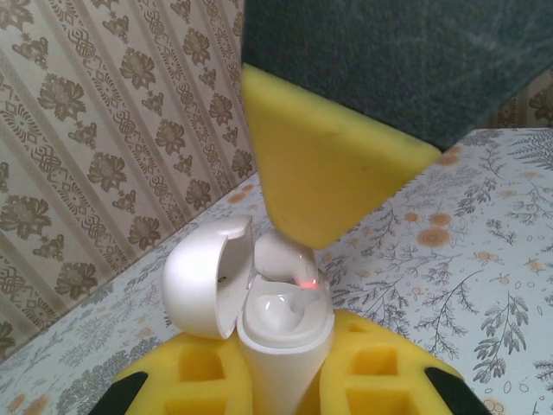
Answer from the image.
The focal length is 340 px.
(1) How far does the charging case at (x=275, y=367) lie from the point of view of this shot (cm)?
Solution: 6 cm.
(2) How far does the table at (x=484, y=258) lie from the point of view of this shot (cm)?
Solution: 39 cm.
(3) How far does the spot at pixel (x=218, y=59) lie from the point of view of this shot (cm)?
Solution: 73 cm.
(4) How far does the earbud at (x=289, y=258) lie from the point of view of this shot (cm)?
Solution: 8 cm.
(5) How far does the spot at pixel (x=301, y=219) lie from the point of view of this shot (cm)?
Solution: 7 cm.
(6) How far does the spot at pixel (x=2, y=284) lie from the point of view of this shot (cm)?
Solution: 51 cm.
